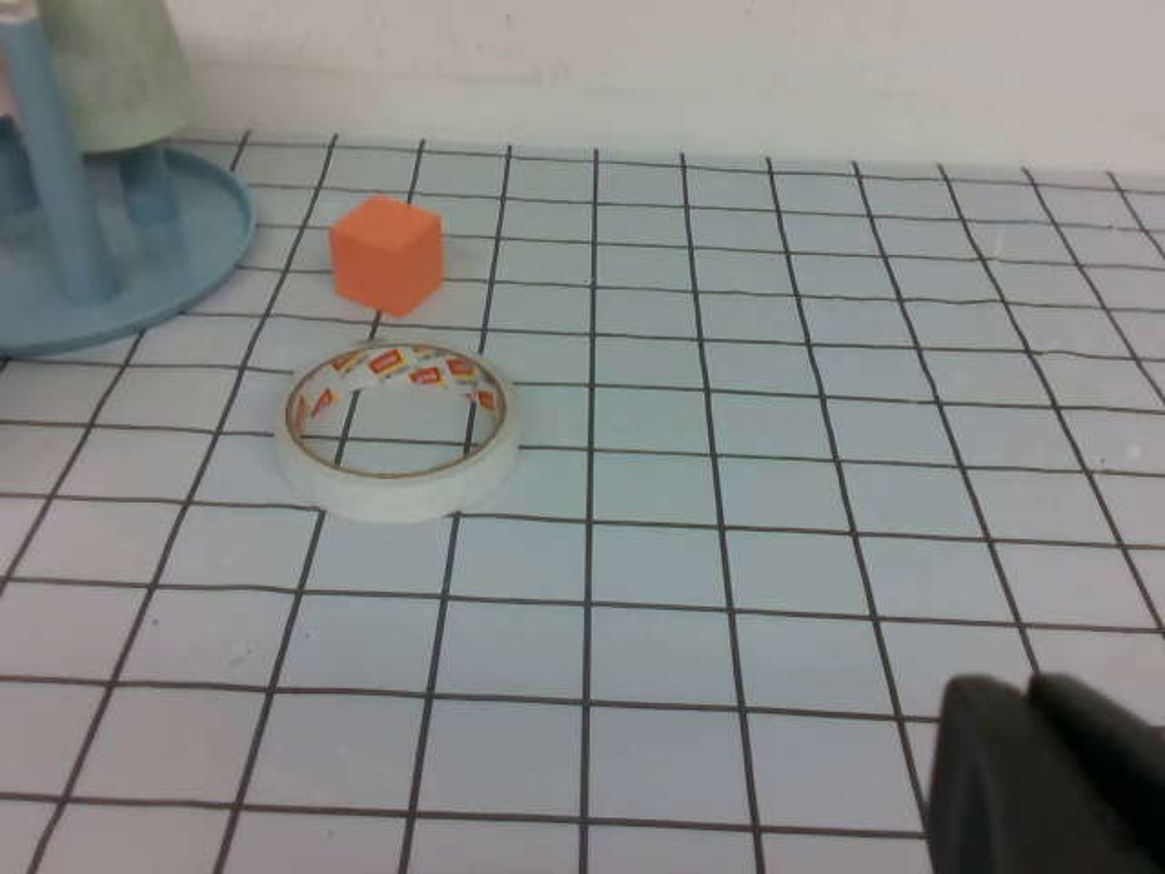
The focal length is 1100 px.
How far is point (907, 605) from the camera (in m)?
0.387
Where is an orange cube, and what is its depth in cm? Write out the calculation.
Pixel: (386, 244)
Edges: (385, 197), (385, 312)
Size in pixels = 312 − 197 = 115 px
Real size ≈ 5.3 cm
Depth = focal length × real size / size in pixels = 1100 × 5.3 / 115 = 50.7 cm
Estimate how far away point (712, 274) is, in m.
0.547
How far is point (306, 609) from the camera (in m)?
0.370
